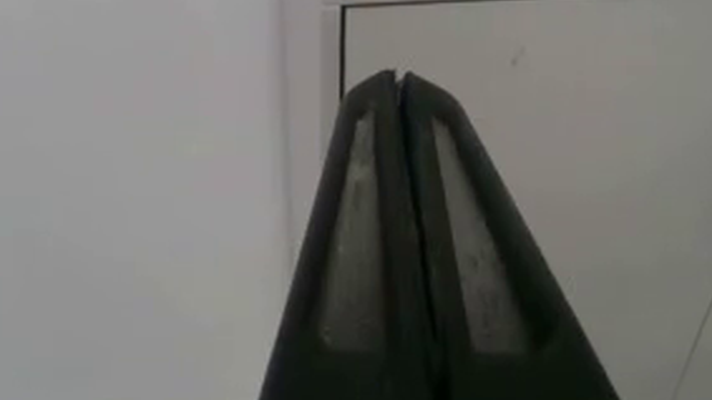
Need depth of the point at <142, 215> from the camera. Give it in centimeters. 83.1 cm.
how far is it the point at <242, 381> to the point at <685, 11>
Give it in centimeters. 75.5 cm.
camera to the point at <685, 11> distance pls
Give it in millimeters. 418 mm.
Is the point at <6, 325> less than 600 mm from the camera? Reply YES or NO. NO.
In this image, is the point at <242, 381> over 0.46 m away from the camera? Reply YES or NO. YES.
